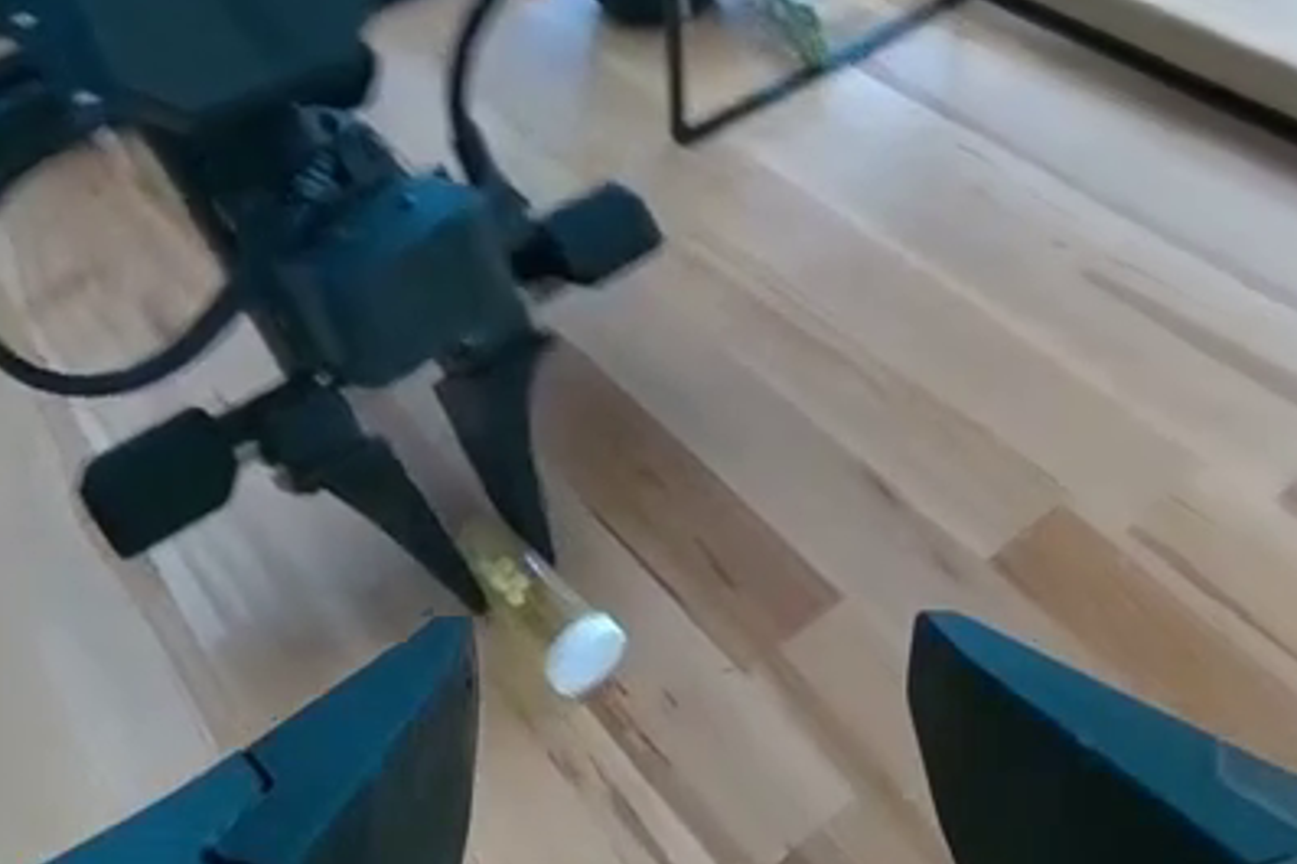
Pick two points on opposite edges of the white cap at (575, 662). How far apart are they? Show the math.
Actual size ≈ 2.7 cm
Edge pixels: (552, 686), (614, 624)
Size in the image = √((614 - 552)² + (686 - 624)²) = 88 px
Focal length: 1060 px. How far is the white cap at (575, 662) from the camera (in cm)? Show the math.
Distance from the camera = focal length × actual size / size in the image = 1060 × 2.7 / 88 = 32.5 cm
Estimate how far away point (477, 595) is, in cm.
35.0
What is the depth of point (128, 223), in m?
0.50
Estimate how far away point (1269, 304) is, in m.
0.41
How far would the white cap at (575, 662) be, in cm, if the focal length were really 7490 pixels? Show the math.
Distance from the camera = focal length × actual size / size in the image = 7490 × 2.7 / 88 = 229.8 cm
